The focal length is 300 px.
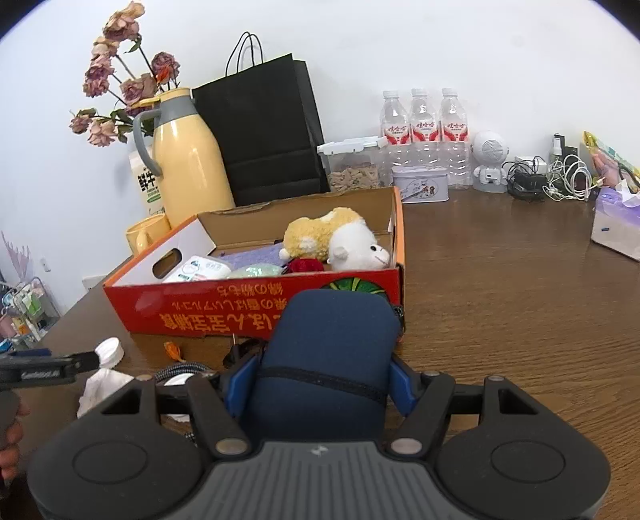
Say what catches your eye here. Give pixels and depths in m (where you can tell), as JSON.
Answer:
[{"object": "tissue box", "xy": [616, 223]}, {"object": "red box", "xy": [256, 303], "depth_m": 0.239}, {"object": "brown wooden table", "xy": [499, 288], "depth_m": 0.267}, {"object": "black paper bag", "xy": [263, 128], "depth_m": 0.529}, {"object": "yellow thermos", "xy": [187, 159], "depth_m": 0.459}]

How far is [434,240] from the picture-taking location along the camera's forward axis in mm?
383

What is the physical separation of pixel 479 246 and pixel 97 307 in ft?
1.989

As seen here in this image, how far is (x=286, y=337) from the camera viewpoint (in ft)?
0.410

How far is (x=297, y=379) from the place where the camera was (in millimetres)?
111

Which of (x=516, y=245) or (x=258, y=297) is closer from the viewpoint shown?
(x=258, y=297)

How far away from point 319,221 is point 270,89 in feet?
1.132

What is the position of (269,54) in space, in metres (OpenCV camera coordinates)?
(-0.117, -0.540, 0.521)

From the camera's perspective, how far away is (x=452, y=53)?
1.458 feet

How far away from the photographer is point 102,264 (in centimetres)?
99.7

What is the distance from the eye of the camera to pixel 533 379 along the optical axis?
16.9 cm

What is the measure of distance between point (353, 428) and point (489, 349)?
0.520ft

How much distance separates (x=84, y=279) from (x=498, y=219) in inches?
61.36

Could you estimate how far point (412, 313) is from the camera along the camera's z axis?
265mm

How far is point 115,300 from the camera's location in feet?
0.940

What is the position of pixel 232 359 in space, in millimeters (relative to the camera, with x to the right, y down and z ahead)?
(-74, 59, 237)

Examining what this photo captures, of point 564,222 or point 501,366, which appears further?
point 564,222

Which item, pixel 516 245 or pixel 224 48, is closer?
pixel 516 245
